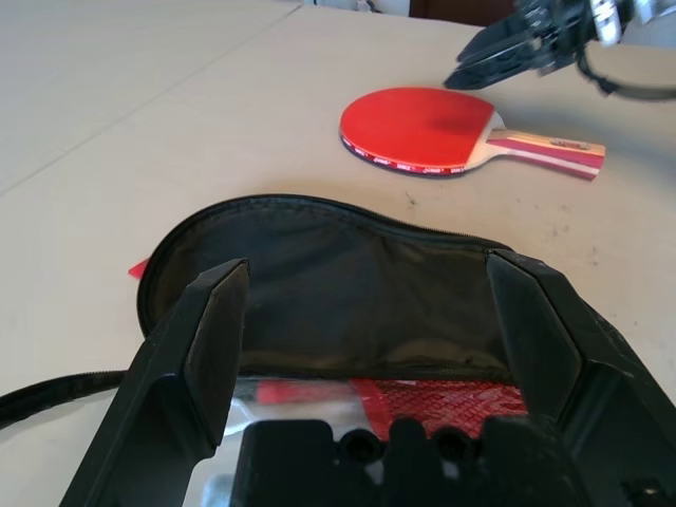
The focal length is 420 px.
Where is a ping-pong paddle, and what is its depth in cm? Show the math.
Location: (424, 131)
Endpoints: (340, 124), (603, 146)
Size in pixels = √((603 - 340)² + (146 - 124)²) = 264 px
True size ≈ 24.5 cm
Depth = focal length × true size / size in pixels = 420 × 24.5 / 264 = 39.0 cm
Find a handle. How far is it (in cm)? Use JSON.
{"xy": [581, 158], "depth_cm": 37.0}
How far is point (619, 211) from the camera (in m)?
0.355
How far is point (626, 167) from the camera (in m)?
0.398
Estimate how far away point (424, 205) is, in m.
0.360
